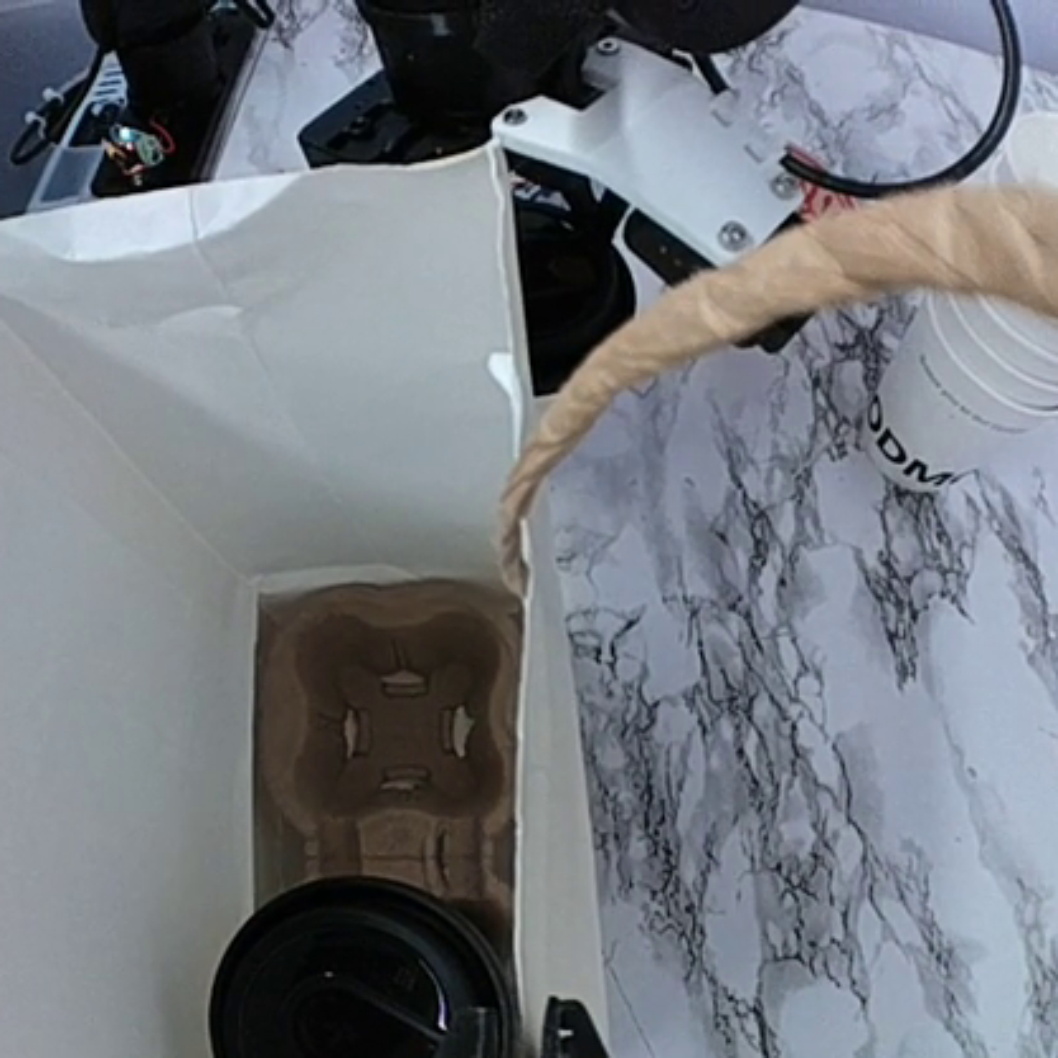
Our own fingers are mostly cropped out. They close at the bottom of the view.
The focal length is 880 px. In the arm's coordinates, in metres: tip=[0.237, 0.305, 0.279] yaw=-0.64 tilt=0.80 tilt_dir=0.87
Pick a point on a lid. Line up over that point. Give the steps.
Lid: at (341, 988)
Spot straight below the gripper: (484, 965)
Gap right in the picture ~ -0.040 m
Gap up in the picture ~ -0.008 m
Picture right, in the arm's axes = (cos(yaw), sin(yaw)) = (cos(-0.64), sin(-0.64)) = (0.802, -0.597)
Picture up, in the arm's axes = (-sin(yaw), cos(yaw)) = (0.597, 0.802)
Move = gap right * picture right + gap up * picture up = -0.040 * (0.802, -0.597) + (-0.008) * (0.597, 0.802) = (-0.037, 0.017) m
Goal = tip + move = (0.237, 0.305) + (-0.037, 0.017) = (0.200, 0.322) m
Distance to move = sqrt((-0.037)**2 + 0.017**2) = 0.041 m
Lined up to begin with (within 0.02 m)? 0.041 >= 0.02, so no
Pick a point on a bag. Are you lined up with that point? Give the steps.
Bag: at (49, 544)
Spot straight below the gripper: (484, 965)
Gap right in the picture ~ -0.114 m
Gap up in the picture ~ 0.101 m
Picture right, in the arm's axes = (cos(yaw), sin(yaw)) = (cos(-0.64), sin(-0.64)) = (0.802, -0.597)
Picture up, in the arm's axes = (-sin(yaw), cos(yaw)) = (0.597, 0.802)
Move = gap right * picture right + gap up * picture up = -0.114 * (0.802, -0.597) + 0.101 * (0.597, 0.802) = (-0.031, 0.149) m
Goal = tip + move = (0.237, 0.305) + (-0.031, 0.149) = (0.206, 0.454) m
Distance to move = sqrt((-0.031)**2 + 0.149**2) = 0.152 m
Lined up (within 0.02 m)? 0.152 >= 0.02, so no
